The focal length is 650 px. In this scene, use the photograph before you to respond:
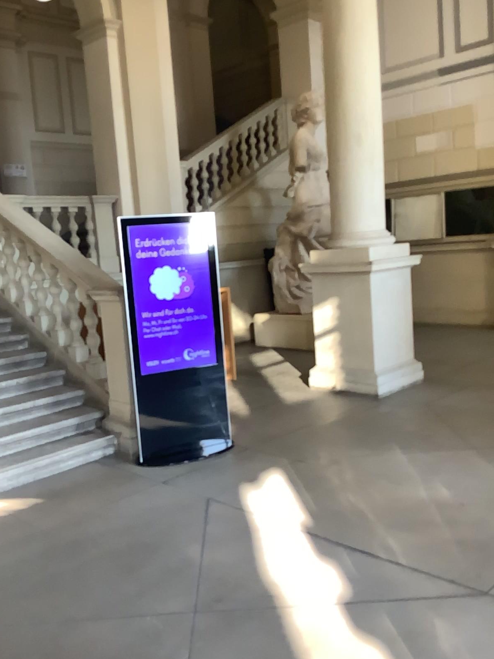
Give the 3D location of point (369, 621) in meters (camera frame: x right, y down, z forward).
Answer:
(0.49, 1.17, 2.65)

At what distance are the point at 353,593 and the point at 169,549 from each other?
3.30ft

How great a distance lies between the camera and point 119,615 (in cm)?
281

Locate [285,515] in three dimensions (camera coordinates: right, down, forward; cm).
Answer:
(22, 105, 371)

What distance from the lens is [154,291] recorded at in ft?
15.9

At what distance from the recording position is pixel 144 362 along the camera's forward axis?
4836 millimetres

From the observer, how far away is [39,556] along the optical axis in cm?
340

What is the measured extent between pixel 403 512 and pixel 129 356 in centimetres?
229

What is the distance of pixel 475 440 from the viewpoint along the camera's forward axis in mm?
4742

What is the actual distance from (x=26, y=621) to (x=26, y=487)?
1682 mm

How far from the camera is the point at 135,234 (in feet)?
15.9

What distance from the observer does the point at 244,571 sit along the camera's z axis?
3108mm

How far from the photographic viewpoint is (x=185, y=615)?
2776 mm

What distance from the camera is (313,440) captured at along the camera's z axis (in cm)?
498

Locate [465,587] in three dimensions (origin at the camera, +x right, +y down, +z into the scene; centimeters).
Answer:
(95, 111, 286)

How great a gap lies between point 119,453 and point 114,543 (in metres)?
1.49

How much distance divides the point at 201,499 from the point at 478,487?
1668 mm
